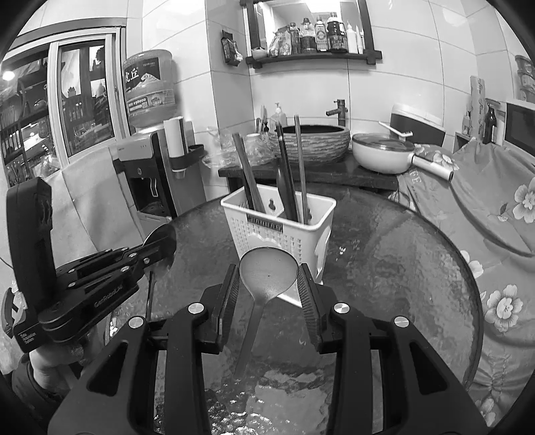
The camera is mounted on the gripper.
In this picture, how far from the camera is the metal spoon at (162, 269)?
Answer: Approximately 18.0 cm.
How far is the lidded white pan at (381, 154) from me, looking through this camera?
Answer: Approximately 65.3 cm.
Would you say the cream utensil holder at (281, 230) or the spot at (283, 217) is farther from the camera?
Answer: The spot at (283, 217).
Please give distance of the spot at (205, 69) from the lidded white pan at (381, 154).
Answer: Approximately 84.9 cm.
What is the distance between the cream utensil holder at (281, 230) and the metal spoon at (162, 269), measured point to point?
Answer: Approximately 13.7 cm.
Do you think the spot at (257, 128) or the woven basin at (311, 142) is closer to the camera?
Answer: The woven basin at (311, 142).
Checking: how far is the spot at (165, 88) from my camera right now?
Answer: Approximately 73.0 cm.
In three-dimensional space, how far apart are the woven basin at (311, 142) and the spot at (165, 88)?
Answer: Approximately 71.0 cm.
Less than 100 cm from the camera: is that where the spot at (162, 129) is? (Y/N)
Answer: Y.
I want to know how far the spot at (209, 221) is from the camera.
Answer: Approximately 54.3 cm.
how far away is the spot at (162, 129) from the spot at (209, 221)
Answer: Approximately 53.3 cm.
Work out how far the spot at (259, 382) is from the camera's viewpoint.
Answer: Approximately 19.6 cm.
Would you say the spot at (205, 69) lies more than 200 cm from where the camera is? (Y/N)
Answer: N.
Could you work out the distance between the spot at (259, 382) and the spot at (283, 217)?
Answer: Approximately 23.2 cm.
